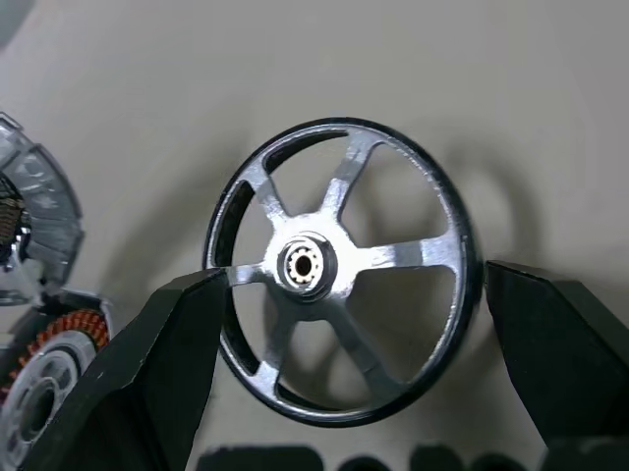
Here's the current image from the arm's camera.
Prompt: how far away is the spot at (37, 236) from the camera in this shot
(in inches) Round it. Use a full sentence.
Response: The distance from the camera to the spot at (37, 236) is 6 inches.

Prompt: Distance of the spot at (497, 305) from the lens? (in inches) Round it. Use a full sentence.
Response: Measured from the camera, the spot at (497, 305) is 3 inches away.

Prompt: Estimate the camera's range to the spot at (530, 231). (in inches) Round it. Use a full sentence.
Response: From where the picture was taken, the spot at (530, 231) is about 4 inches away.

